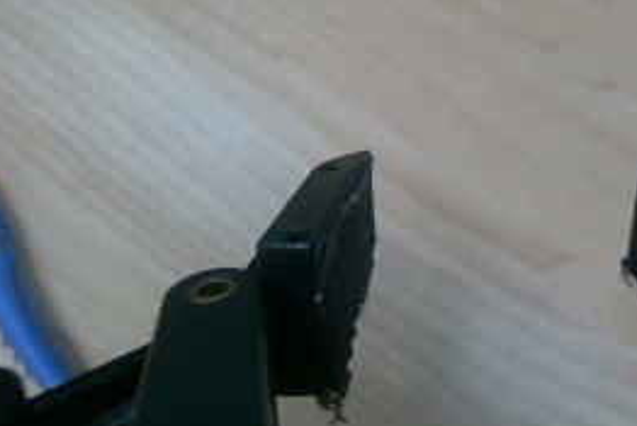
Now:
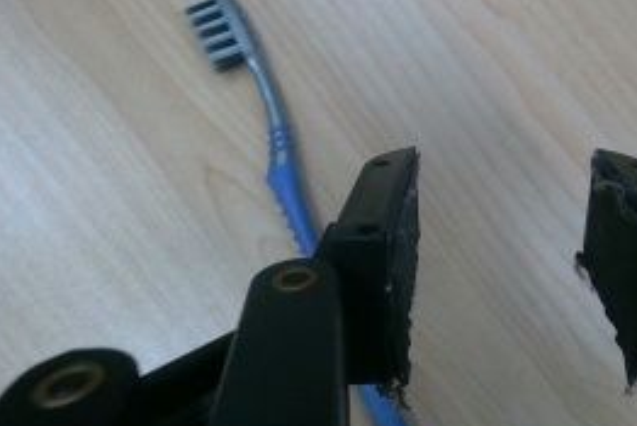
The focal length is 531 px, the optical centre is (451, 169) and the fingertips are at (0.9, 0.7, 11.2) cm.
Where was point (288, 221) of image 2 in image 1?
[2, 337]
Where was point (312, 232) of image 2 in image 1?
[45, 341]
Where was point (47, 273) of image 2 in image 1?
out of view
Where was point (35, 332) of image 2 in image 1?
out of view
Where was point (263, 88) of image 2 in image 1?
out of view
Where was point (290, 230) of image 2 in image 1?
[6, 347]
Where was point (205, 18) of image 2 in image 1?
out of view
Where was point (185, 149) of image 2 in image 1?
out of view
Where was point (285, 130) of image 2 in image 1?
out of view
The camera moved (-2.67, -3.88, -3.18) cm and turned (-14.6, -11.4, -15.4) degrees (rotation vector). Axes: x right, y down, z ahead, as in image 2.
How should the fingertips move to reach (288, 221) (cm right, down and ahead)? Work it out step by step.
In image 1: (2, 337)
Lens distortion: small
Without the rotation = (2, 337) rotated by (14.6, 11.4, 15.4) degrees = (157, 93)
Parallax in x = 157 - 288 = -131 px
Pixels from centre = 157 - 451 = -294 px
Depth = (focal length * move right - pixels from centre * move ahead) / parallax = (531 * (-2.67) - (-294) * (-3.18)) / (-131) = (-1417.77 - 934.92) / (-131) = -2352.69 / (-131) = 18.0 cm
Right of the camera = (x - centre x) * depth / focal length = (288 - 451) * 18.0 / 531 = -5.5 cm
Down from the camera = (y - centre y) * depth / focal length = (221 - 169) * 18.0 / 531 = 1.8 cm
From the fingertips = (right, down, depth) - fingertips = (-5.5, 1.8, 18.0) - (0.9, 0.7, 11.2) = (-6.4, 1.1, 6.8) cm
If I closed now, would that point be between the fingertips? no
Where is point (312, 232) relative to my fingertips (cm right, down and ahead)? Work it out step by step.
In image 1: (45, 341)
Lens distortion: small
Without the rotation = (45, 341) rotated by (14.6, 11.4, 15.4) degrees = (189, 106)
Parallax in y = 106 - 232 = -126 px
Pixels from centre = 106 - 169 = -63 px
Depth = (focal length * move down - pixels from centre * move ahead) / parallax = (531 * (-3.88) - (-63) * (-3.18)) / (-126) = (-2060.28 - 200.34) / (-126) = -2260.62 / (-126) = 17.9 cm
Right of the camera = (x - centre x) * depth / focal length = (312 - 451) * 17.9 / 531 = -4.7 cm
Down from the camera = (y - centre y) * depth / focal length = (232 - 169) * 17.9 / 531 = 2.1 cm
From the fingertips = (right, down, depth) - fingertips = (-4.7, 2.1, 17.9) - (0.9, 0.7, 11.2) = (-5.6, 1.4, 6.7) cm
If I closed now, would that point be between the fingertips? no
